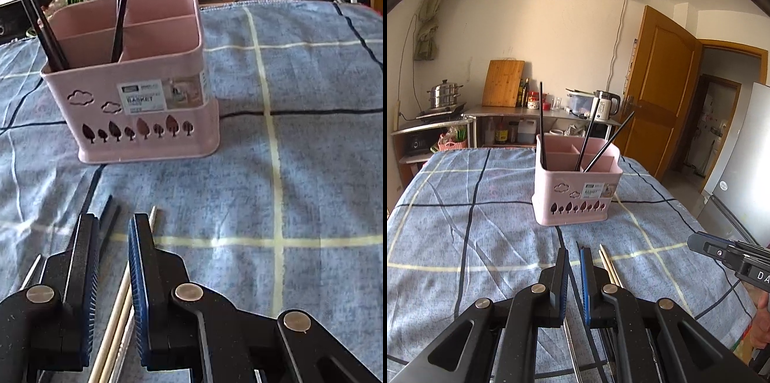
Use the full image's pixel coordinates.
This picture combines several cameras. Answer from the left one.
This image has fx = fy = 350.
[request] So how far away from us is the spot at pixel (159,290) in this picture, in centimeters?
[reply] approximately 9 centimeters
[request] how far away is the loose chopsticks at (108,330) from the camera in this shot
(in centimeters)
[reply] approximately 23 centimeters
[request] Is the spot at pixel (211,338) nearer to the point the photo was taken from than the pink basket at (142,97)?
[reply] yes
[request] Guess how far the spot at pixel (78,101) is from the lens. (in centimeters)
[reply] approximately 30 centimeters
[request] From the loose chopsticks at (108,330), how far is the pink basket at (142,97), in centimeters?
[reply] approximately 19 centimeters
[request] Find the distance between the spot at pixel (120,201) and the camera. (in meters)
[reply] approximately 0.31 meters
